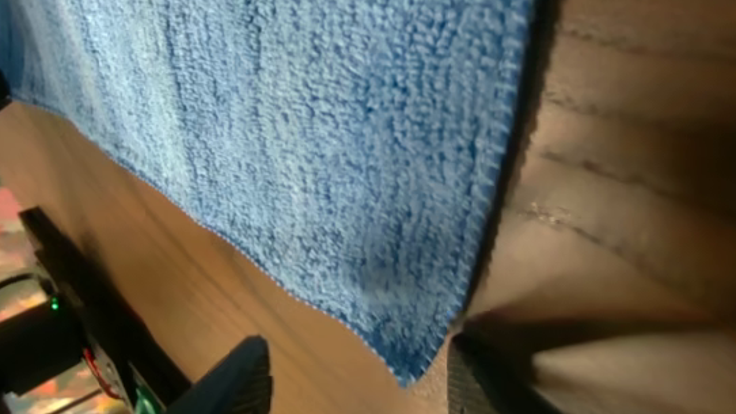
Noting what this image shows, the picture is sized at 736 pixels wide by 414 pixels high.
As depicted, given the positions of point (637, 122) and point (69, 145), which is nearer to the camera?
point (637, 122)

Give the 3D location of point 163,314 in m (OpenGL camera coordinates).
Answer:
(-0.126, -0.066, -0.268)

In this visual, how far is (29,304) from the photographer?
0.411m

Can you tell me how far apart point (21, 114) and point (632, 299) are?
438 millimetres

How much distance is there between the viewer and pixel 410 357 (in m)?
0.098

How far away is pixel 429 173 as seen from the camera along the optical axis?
0.077m

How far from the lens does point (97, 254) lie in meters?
0.348

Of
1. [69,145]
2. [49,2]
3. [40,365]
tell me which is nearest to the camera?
[49,2]

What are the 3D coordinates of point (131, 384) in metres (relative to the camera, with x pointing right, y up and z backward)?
(-0.179, -0.134, -0.326)

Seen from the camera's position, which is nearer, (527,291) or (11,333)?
(527,291)

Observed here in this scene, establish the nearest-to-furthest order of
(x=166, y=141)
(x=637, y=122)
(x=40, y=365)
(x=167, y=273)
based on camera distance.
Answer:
(x=637, y=122) → (x=166, y=141) → (x=167, y=273) → (x=40, y=365)

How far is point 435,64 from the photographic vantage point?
0.068 meters

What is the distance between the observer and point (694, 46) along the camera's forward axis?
1.95 inches

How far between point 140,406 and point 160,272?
0.128 metres

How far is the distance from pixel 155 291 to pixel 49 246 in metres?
0.254

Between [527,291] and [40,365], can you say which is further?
[40,365]

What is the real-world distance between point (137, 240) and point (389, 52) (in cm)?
22.0

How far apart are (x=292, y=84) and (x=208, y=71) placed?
36 millimetres

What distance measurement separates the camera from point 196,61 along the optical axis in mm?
117

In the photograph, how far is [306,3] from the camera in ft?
0.272

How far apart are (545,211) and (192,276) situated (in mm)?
172

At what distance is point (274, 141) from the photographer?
0.345 feet

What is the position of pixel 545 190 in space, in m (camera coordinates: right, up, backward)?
(0.027, 0.003, -0.068)
